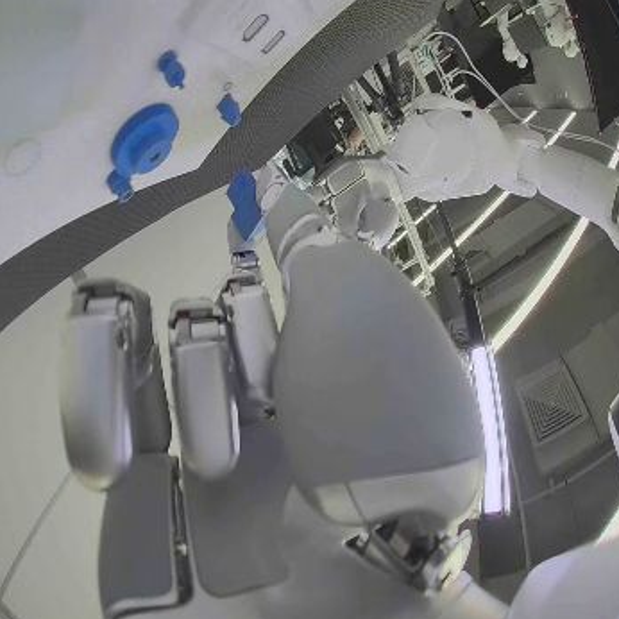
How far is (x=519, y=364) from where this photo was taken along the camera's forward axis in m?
1.947

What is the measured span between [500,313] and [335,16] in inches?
123.88

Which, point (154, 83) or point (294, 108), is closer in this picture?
point (154, 83)

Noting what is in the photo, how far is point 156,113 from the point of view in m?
0.138

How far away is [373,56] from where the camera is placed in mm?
401

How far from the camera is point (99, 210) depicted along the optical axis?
0.183m

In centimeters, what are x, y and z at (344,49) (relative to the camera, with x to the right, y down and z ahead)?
(5.9, -33.3, 29.6)

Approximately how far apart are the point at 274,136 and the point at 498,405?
2.584 ft

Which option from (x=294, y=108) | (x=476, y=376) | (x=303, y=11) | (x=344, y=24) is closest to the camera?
(x=303, y=11)

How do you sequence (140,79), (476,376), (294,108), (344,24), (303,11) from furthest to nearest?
1. (476,376)
2. (294,108)
3. (344,24)
4. (303,11)
5. (140,79)

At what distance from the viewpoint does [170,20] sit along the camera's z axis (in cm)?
8.2

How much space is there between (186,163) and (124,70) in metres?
0.198

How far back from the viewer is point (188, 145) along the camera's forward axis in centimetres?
23.6

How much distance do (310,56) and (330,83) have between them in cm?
19.0

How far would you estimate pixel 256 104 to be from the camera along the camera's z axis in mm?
285

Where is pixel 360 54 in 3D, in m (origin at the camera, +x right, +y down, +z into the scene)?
(0.102, -0.391, 0.356)

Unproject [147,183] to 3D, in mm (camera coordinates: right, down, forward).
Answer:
(-185, -110, 223)

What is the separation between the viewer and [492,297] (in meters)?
2.625

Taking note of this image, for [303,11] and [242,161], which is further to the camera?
[242,161]

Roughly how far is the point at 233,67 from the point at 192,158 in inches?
5.56

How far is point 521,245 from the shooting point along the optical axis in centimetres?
255.8

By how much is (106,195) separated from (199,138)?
124 millimetres
